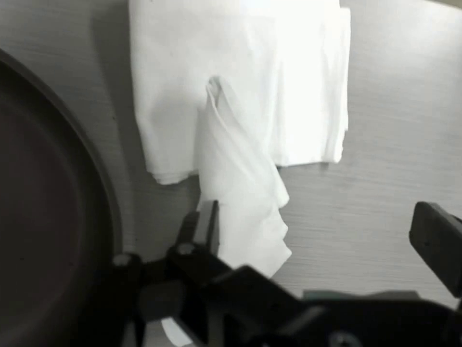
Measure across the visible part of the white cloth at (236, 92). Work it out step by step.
Real span ≈ 18.9 cm
Edges: (134, 92), (346, 92)
Span in pixels = 346 - 134 = 212 px
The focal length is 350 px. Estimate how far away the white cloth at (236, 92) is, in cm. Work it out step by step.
Depth = focal length * real span / span in pixels = 350 * 18.9 / 212 = 31.2 cm
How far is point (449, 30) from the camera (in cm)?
35.0
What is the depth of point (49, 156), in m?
0.29
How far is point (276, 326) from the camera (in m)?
0.08
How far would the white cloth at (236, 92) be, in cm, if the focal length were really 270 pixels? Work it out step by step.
Depth = focal length * real span / span in pixels = 270 * 18.9 / 212 = 24.1 cm
